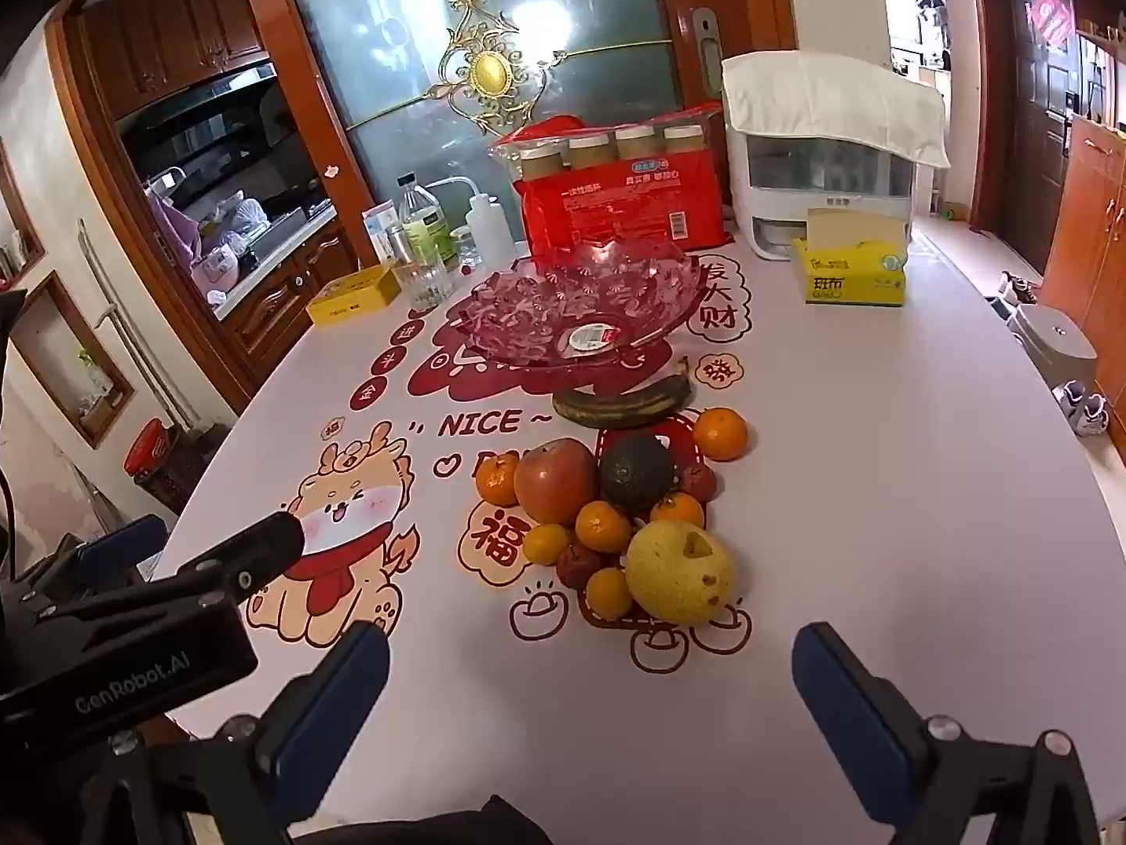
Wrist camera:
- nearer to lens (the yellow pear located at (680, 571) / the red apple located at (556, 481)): yellow pear
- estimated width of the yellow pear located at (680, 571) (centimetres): 7
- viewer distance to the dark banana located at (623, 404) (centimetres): 42
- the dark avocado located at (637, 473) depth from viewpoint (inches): 14
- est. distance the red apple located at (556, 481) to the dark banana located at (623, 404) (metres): 0.11
